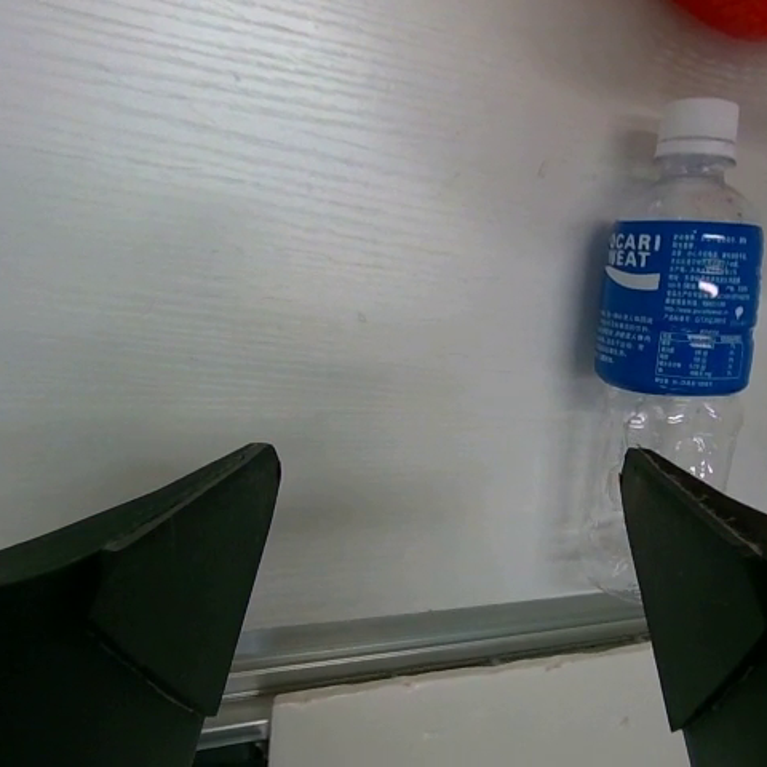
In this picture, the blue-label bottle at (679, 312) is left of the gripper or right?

right

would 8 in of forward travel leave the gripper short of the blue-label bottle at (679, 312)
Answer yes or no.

no

